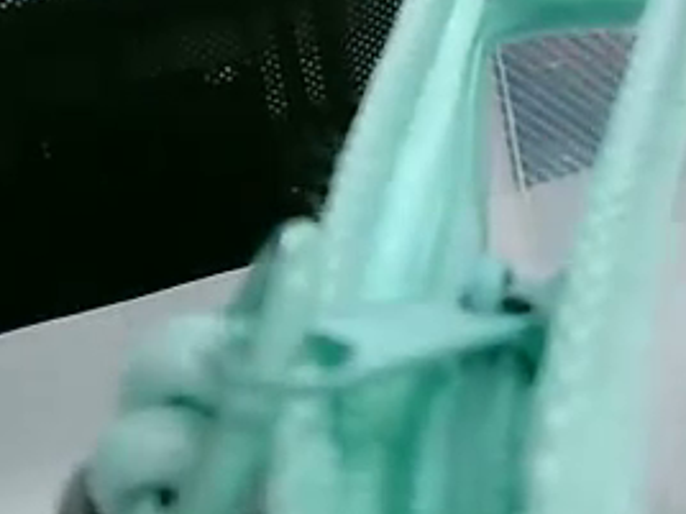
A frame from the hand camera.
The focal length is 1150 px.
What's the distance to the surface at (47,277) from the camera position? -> 58.6 cm
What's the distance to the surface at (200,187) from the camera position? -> 56.2 cm
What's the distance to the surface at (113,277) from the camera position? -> 58.9 cm
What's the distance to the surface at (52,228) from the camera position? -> 56.8 cm
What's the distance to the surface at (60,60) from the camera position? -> 49.9 cm
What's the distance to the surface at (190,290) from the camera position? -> 50.6 cm
